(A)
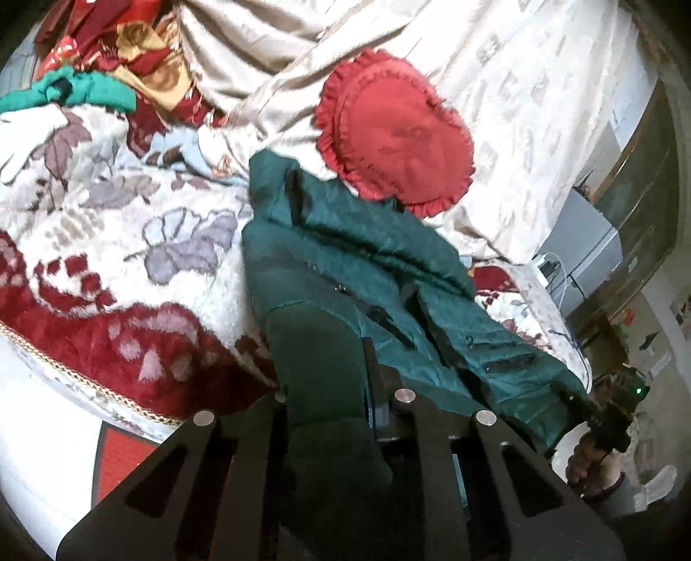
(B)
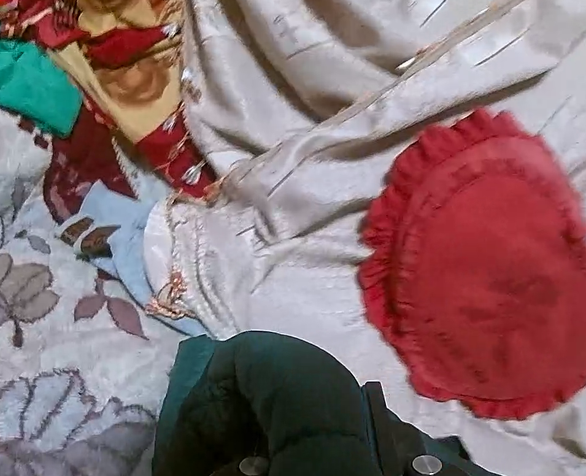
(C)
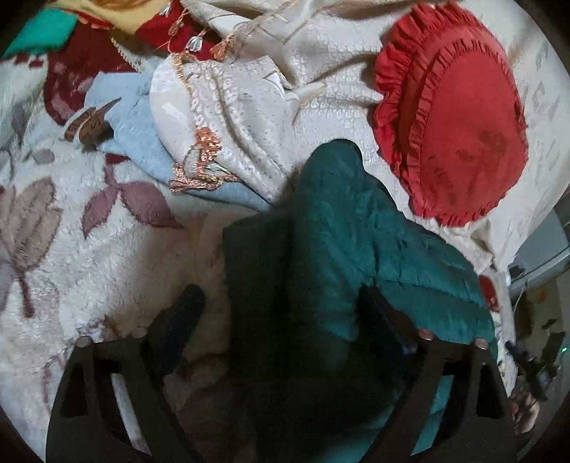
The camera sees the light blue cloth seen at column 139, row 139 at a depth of 0.116 meters.
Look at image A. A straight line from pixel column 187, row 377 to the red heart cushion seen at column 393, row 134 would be 0.555 meters long.
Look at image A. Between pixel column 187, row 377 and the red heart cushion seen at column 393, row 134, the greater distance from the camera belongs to the red heart cushion seen at column 393, row 134.
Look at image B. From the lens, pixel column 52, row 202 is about 0.379 meters away.
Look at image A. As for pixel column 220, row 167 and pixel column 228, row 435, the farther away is pixel column 220, row 167.
